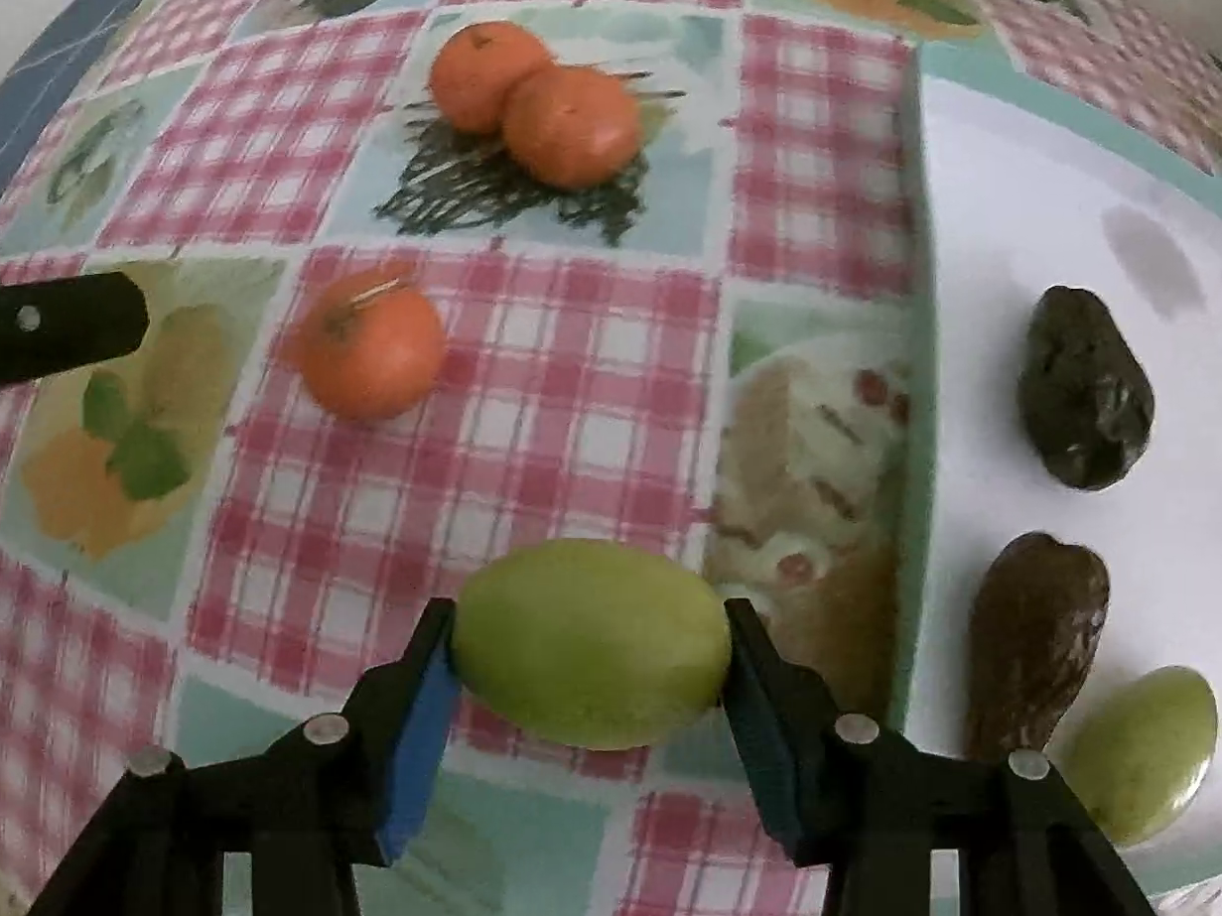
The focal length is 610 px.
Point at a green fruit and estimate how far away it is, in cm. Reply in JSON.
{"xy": [589, 642], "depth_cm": 9.0}
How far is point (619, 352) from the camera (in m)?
0.145
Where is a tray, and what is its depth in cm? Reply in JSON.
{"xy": [1030, 186], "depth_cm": 14.6}
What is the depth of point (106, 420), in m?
0.155
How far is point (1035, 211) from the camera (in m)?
0.143
